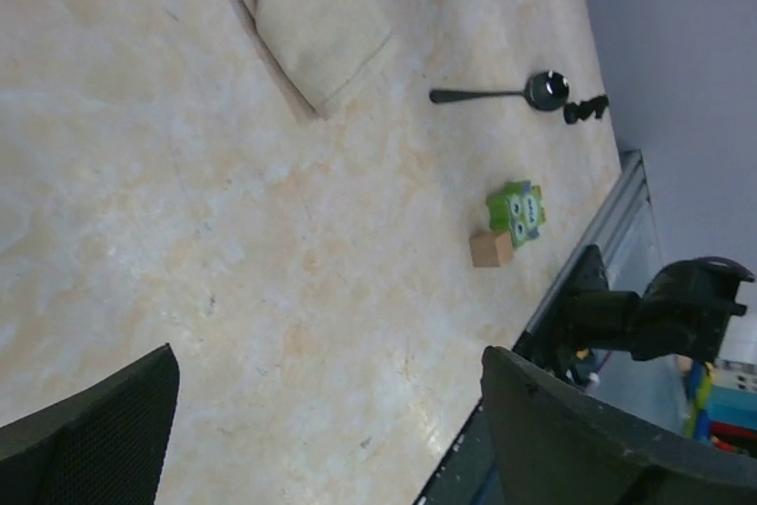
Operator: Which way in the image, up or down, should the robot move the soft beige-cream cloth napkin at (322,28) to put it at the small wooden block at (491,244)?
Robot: down
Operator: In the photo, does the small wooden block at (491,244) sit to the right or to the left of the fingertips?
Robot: right
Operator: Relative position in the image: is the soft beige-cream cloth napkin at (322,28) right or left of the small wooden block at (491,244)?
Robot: left
